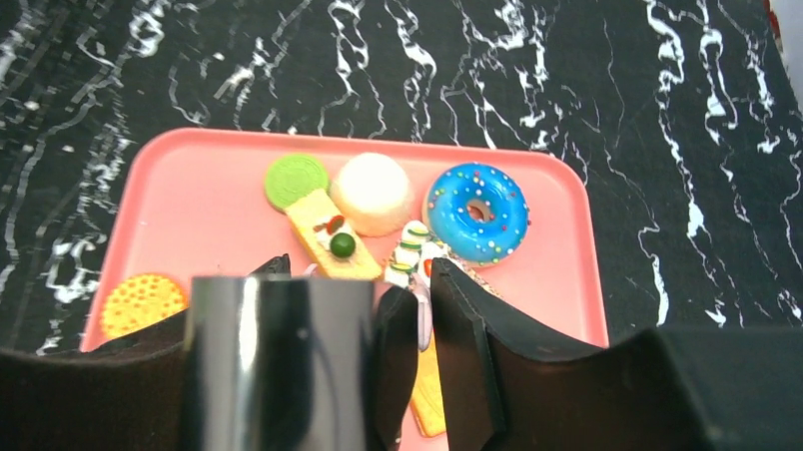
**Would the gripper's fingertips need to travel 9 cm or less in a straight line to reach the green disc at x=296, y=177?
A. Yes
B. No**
B.

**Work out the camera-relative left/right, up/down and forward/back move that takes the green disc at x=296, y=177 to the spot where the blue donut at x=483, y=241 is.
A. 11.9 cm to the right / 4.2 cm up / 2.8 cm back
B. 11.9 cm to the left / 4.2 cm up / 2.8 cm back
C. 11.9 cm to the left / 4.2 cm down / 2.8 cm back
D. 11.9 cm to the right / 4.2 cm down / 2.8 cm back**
D.

